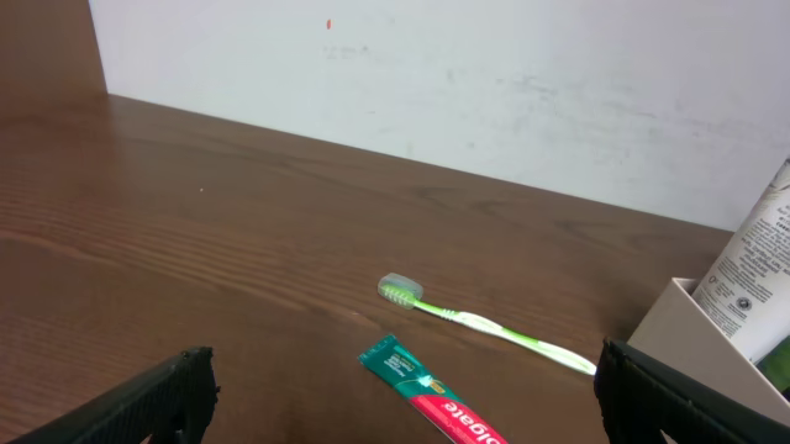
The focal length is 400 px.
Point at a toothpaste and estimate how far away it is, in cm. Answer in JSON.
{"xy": [388, 359], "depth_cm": 29.1}
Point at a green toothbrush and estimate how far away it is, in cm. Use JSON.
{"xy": [399, 289], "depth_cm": 35.5}
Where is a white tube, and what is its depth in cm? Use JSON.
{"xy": [742, 294], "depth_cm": 24.3}
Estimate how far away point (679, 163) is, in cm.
56.9
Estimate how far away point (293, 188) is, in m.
0.495
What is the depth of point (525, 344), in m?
0.333
